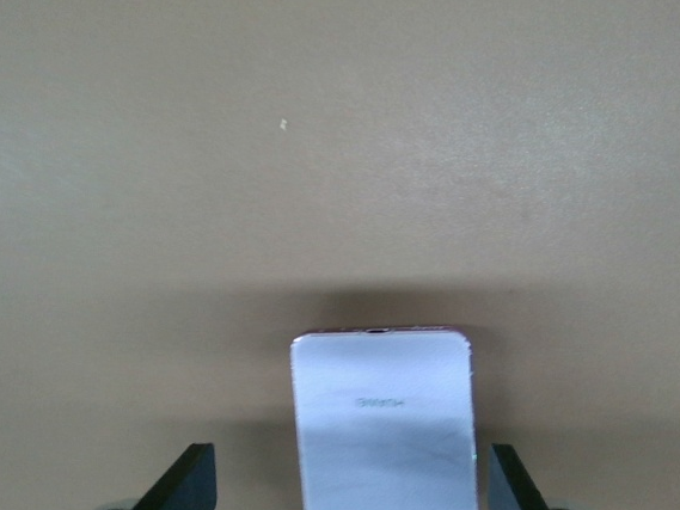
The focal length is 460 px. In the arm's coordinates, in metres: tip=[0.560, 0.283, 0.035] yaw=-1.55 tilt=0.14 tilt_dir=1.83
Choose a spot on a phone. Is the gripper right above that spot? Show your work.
Phone: at (384, 394)
Going straight down, the gripper lands at: (365, 422)
Error right in the image ≈ 0.008 m
Error up in the image ≈ 0.013 m
Image right, in the arm's axes = (cos(yaw), sin(yaw)) = (cos(-1.55), sin(-1.55)) = (0.021, -1.000)
Image up, in the arm's axes = (-sin(yaw), cos(yaw)) = (1.000, 0.021)
Move = error right × image right + error up × image up = 0.008 × (0.021, -1.000) + 0.013 × (1.000, 0.021) = (0.013, -0.008) m
Target = tip + move = (0.560, 0.283) + (0.013, -0.008) = (0.573, 0.275) m
Length of the move = √(0.013² + (-0.008)²) = 0.015 m
Lined up (within 0.02 m)? 0.015 < 0.02, so yes
